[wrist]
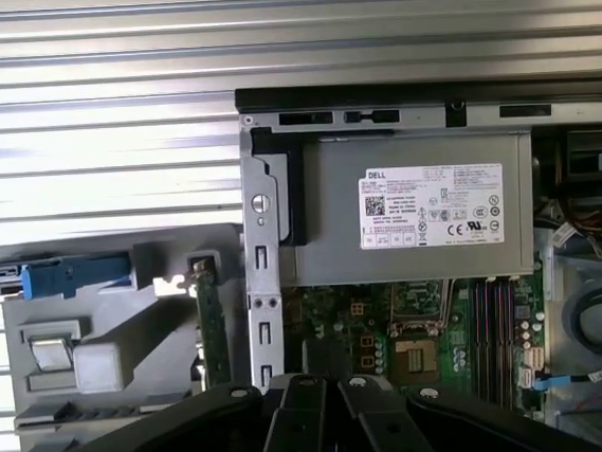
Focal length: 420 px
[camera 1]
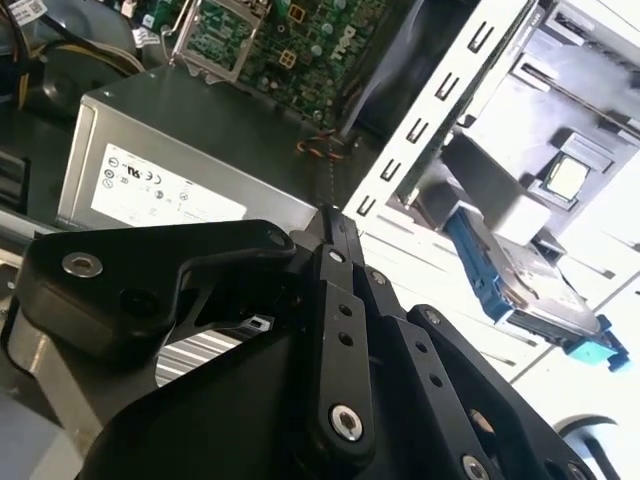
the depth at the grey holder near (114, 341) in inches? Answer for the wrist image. 9.3 in
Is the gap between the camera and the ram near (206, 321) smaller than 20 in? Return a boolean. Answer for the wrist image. true
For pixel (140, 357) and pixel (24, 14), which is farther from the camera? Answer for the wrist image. pixel (24, 14)
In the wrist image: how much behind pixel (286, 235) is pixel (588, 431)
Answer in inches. 6.5 in
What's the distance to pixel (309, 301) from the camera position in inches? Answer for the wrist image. 14.5 in
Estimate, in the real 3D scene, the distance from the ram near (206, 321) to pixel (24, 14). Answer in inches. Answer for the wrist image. 12.5 in
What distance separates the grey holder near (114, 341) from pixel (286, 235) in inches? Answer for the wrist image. 4.8 in
